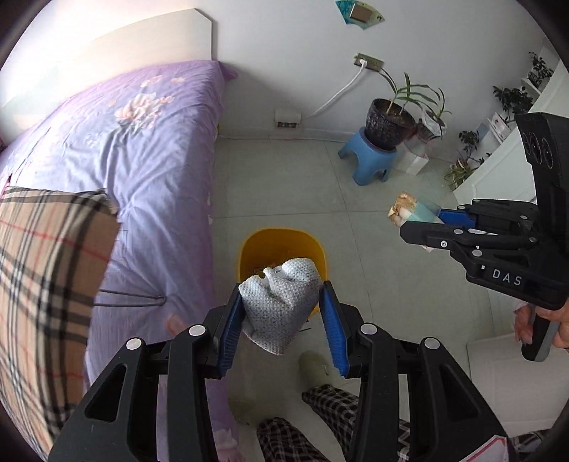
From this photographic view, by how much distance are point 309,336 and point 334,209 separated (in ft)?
1.975

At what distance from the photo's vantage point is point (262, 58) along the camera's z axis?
2.446 feet

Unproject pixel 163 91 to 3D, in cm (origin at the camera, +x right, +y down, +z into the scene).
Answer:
(-42.6, -50.3, 56.6)

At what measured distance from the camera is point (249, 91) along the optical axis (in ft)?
2.974

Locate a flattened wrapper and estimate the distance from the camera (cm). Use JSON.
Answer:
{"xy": [408, 210], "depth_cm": 14.5}

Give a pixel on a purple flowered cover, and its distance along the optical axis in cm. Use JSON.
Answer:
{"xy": [142, 149], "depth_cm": 46.0}

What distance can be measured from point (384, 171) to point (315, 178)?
444mm

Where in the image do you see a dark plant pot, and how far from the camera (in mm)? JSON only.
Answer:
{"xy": [387, 122], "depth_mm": 810}

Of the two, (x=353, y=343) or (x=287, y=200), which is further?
(x=287, y=200)

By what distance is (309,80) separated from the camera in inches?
34.74

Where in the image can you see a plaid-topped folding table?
(42, 284)

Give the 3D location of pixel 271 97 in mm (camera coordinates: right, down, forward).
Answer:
(-60, -696, 957)

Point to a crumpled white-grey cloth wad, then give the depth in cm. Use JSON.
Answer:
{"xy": [280, 302], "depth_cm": 10.0}

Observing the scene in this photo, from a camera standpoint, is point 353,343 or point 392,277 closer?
point 353,343

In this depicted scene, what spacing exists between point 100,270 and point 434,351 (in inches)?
7.54

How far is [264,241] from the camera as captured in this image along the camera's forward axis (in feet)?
1.888

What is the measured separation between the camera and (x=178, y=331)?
0.316 m

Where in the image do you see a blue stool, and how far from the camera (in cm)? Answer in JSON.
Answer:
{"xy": [370, 160], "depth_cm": 101.5}

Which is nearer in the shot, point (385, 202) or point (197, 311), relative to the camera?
point (197, 311)

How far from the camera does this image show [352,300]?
2.834ft

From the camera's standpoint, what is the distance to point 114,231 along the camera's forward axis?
119 mm

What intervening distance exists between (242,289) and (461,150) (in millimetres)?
1929

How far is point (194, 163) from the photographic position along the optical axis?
47.2 cm
